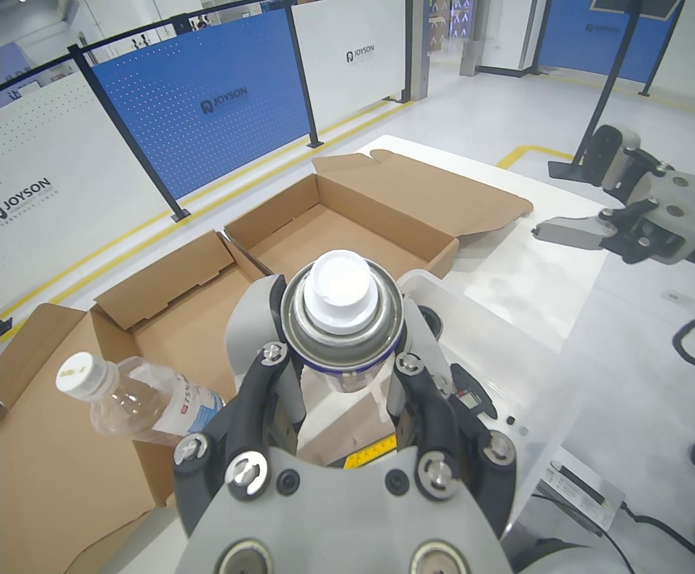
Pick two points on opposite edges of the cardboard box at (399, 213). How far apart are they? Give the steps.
Actual span ≈ 48.4 cm
Endpoints: (241, 215), (526, 213)
Apparent span = √((526 - 241)² + (215 - 213)²) = 285 px
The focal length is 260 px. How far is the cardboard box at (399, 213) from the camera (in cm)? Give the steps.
Depth = focal length · actual span / apparent span = 260 · 48.4 / 285 = 44.2 cm
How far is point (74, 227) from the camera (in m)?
1.698
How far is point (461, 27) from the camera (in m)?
3.128
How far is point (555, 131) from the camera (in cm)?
216.6
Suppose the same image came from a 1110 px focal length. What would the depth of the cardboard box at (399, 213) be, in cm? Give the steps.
Depth = focal length · actual span / apparent span = 1110 · 48.4 / 285 = 188.5 cm
